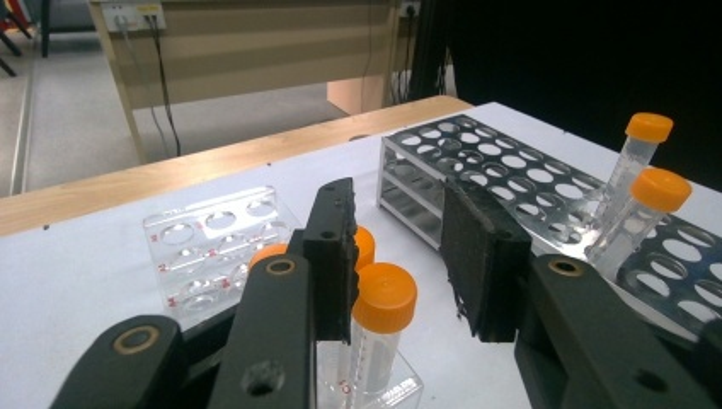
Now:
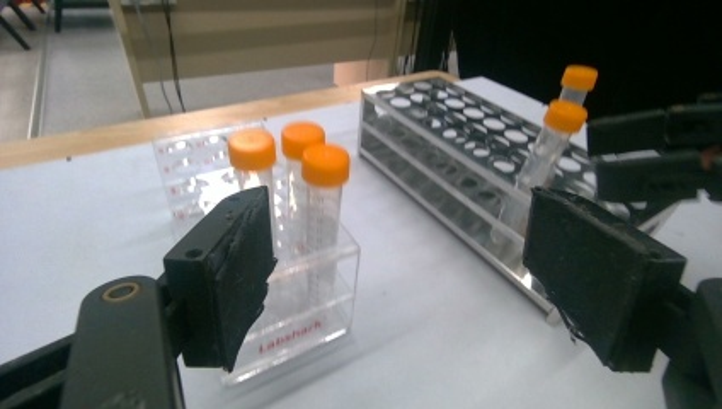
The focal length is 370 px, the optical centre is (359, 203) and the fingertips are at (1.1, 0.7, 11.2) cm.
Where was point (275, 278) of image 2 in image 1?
out of view
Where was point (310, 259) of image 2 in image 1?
[370, 407]
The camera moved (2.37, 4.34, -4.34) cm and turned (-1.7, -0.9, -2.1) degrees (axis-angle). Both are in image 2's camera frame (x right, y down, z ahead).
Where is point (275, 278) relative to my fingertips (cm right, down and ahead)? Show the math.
Match in image 1: out of view, so can't triangulate
Depth by eye ≈ 16.9 cm
Right of the camera = (x - centre x) × depth / focal length = (275 - 359) × 16.9 / 370 = -3.8 cm
Down from the camera = (y - centre y) × depth / focal length = (278 - 203) × 16.9 / 370 = 3.4 cm
From the fingertips = (right, down, depth) - fingertips = (-3.8, 3.4, 16.9) - (1.1, 0.7, 11.2) = (-4.9, 2.7, 5.7) cm
Between the fingers? no
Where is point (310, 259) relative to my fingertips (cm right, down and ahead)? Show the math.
Match in image 1: (370, 407)
Lens distortion: small
With the camera's turn undone = (370, 407) rotated by (1.7, 0.9, 2.1) degrees = (368, 393)
Shift in y = 393 - 259 = 134 px
Pixels from centre = 393 - 203 = 190 px
Depth = (focal length × move down - pixels from centre × move ahead) / shift = (370 × 4.34 - 190 × (-4.34)) / 134 = (1605.8 - (-824.6)) / 134 = 2430.4 / 134 = 18.1 cm
Right of the camera = (x - centre x) × depth / focal length = (310 - 359) × 18.1 / 370 = -2.4 cm
Down from the camera = (y - centre y) × depth / focal length = (259 - 203) × 18.1 / 370 = 2.7 cm
From the fingertips = (right, down, depth) - fingertips = (-2.4, 2.7, 18.1) - (1.1, 0.7, 11.2) = (-3.5, 2.0, 6.9) cm
Between the fingers? no
